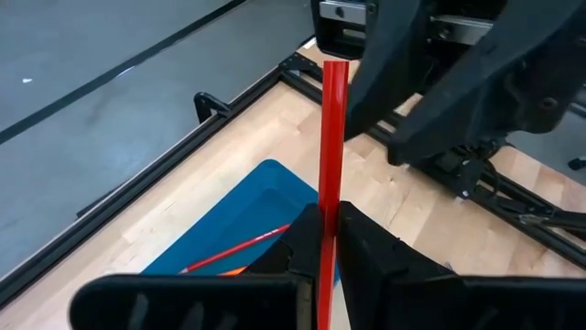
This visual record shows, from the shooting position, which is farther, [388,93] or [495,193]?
[495,193]

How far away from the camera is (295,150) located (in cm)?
54.0

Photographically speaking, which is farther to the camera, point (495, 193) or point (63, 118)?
point (63, 118)

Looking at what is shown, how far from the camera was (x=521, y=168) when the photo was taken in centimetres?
57.3

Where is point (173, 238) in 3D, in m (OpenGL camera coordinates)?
(-0.180, -0.104, -0.434)

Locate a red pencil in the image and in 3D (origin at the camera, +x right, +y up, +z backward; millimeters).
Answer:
(331, 146), at (11, 7, -94)

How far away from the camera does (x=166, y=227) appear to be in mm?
441

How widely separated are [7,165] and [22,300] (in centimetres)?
139.2

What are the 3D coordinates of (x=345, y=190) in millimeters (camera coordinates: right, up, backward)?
(85, -38, -508)

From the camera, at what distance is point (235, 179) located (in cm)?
49.7

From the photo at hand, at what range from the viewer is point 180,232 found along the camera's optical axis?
0.440 meters

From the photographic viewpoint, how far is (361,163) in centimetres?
54.0

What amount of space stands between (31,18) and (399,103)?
2605 mm

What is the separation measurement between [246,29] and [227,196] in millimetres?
1952

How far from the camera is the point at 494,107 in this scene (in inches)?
4.42

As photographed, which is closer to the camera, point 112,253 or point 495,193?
point 112,253

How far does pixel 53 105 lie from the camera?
154.1 centimetres

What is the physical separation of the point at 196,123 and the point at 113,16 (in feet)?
3.656
